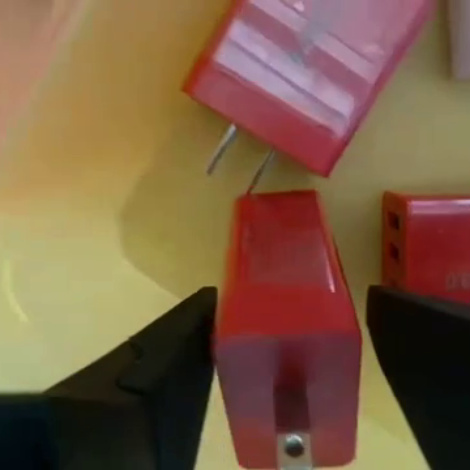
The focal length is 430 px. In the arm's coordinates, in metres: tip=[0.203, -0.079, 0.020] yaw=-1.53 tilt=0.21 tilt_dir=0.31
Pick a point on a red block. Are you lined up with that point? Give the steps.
Red block: at (287, 341)
Where the gripper would land: (298, 306)
Offset right in the image ≈ -0.004 m
Offset up in the image ≈ 0.005 m (measured parallel to the ground, though from here the point appears below the landing spot)
Image right, in the arm's axes = (cos(yaw), sin(yaw)) = (cos(-1.53), sin(-1.53)) = (0.041, -0.999)
Image up, in the arm's axes = (-sin(yaw), cos(yaw)) = (0.999, 0.041)
Move = offset right × image right + offset up × image up = -0.004 × (0.041, -0.999) + 0.005 × (0.999, 0.041) = (0.005, 0.004) m
Goal = tip + move = (0.203, -0.079) + (0.005, 0.004) = (0.208, -0.075) m
Length of the move = √(0.005² + 0.004²) = 0.006 m
Lined up (within 0.02 m)? 0.006 < 0.02, so yes
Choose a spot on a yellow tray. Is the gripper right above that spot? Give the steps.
Yellow tray: at (90, 239)
Where the gripper would land: (298, 306)
Offset right in the image ≈ -0.071 m
Offset up in the image ≈ 0.011 m
Image right, in the arm's axes = (cos(yaw), sin(yaw)) = (cos(-1.53), sin(-1.53)) = (0.041, -0.999)
Image up, in the arm's axes = (-sin(yaw), cos(yaw)) = (0.999, 0.041)
Move = offset right × image right + offset up × image up = -0.071 × (0.041, -0.999) + 0.011 × (0.999, 0.041) = (0.008, 0.071) m
Goal = tip + move = (0.203, -0.079) + (0.008, 0.071) = (0.211, -0.008) m
Length of the move = √(0.008² + 0.071²) = 0.071 m
Lined up (within 0.02 m)? 0.071 ≥ 0.02, so no
